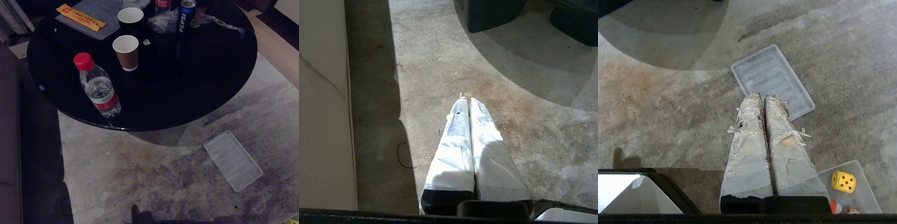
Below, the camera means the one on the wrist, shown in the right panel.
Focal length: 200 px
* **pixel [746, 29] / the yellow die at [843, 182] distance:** 607 millimetres
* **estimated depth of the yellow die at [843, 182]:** 554 millimetres
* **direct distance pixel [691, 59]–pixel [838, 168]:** 611 millimetres
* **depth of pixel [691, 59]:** 734 millimetres
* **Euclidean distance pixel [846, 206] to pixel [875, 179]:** 121 millimetres
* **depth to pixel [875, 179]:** 601 millimetres
